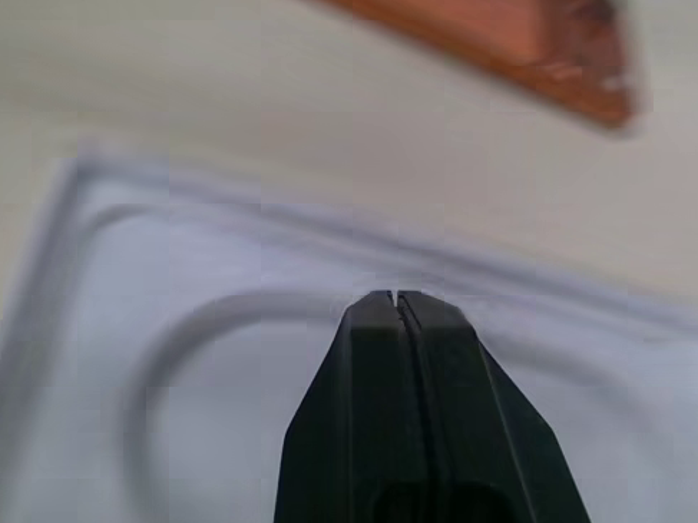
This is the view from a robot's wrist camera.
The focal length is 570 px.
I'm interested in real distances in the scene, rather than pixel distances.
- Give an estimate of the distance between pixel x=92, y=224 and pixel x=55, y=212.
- 8 mm
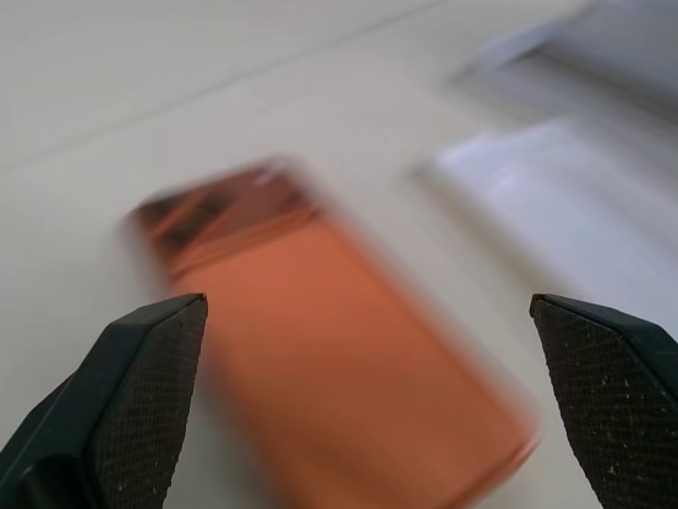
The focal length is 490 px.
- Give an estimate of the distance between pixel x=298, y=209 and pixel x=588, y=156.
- 146 mm
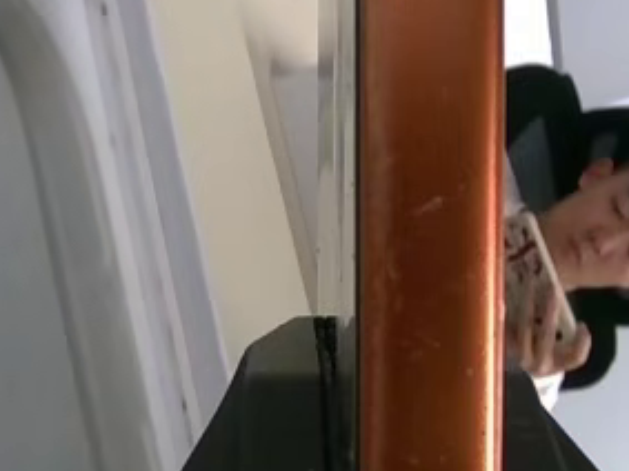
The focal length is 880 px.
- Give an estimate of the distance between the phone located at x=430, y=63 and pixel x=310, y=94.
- 293 mm
